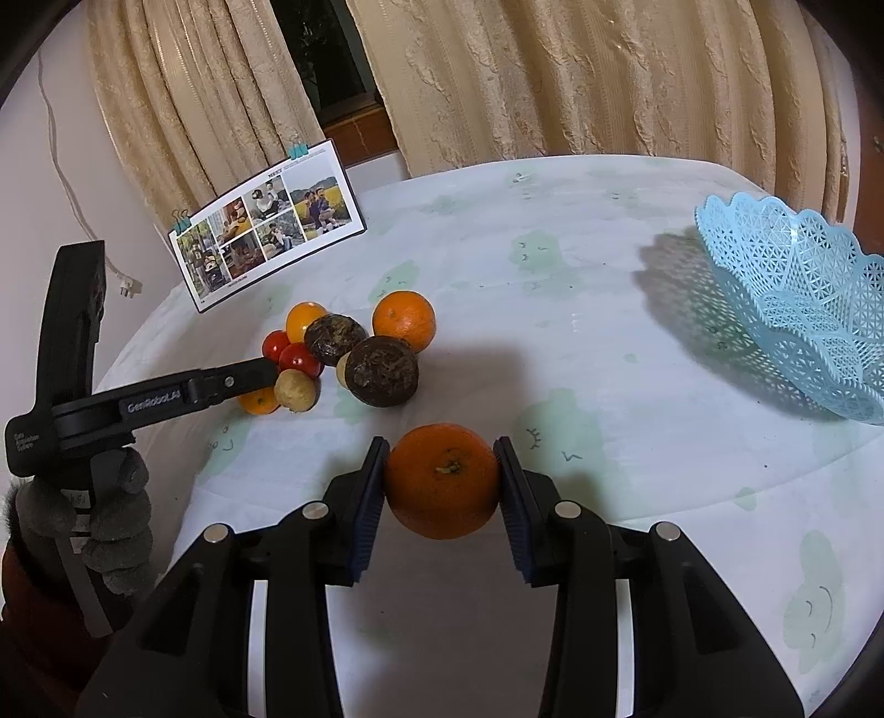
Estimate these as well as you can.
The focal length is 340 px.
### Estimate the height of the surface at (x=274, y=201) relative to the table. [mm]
It's 86 millimetres up.

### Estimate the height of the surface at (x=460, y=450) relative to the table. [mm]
It's 49 millimetres up.

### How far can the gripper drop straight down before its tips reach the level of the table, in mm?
The drop is 23 millimetres.

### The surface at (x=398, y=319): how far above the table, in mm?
Its height is 27 millimetres.

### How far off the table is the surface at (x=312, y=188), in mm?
It's 80 millimetres up.

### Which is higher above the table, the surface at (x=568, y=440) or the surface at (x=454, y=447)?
The surface at (x=454, y=447) is higher.

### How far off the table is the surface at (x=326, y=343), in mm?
Its height is 24 millimetres.

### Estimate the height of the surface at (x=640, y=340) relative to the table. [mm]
It's 0 millimetres up.

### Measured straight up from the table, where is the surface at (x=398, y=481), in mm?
It's 48 millimetres up.

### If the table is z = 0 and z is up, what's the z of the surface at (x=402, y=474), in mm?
It's 49 millimetres up.

